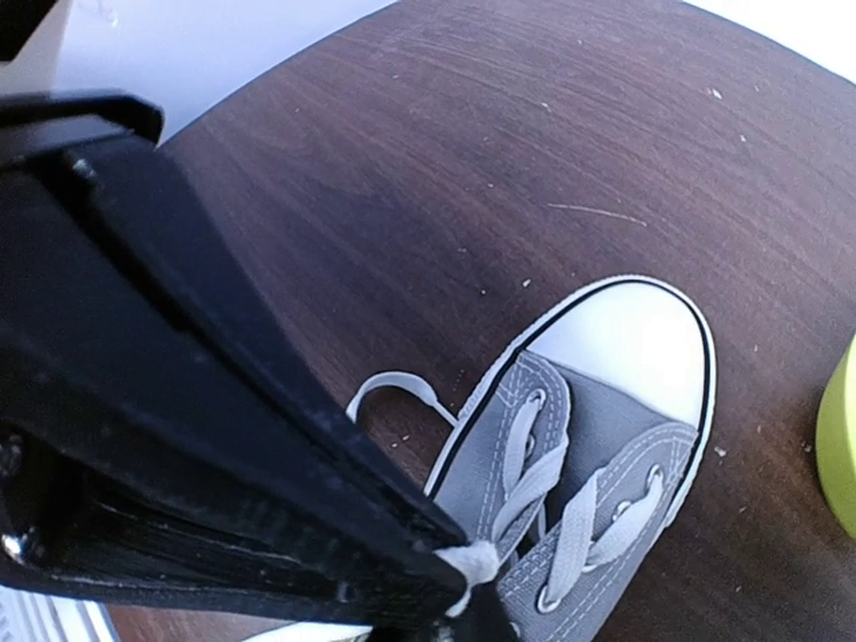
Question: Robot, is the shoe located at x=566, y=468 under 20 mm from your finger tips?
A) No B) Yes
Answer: A) No

